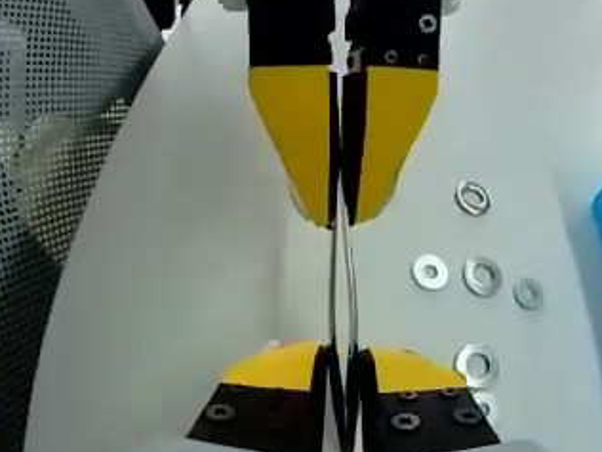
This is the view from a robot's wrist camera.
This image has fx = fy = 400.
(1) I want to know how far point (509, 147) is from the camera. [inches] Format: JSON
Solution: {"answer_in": 8.3}
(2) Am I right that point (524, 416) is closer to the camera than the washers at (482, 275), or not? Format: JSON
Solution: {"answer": true}
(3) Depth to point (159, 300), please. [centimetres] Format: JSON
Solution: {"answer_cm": 14.8}
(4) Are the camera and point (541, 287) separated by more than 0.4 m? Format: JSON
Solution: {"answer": false}
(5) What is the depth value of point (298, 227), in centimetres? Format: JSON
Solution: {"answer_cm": 17.2}
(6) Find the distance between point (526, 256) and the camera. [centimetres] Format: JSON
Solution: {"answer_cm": 17.4}
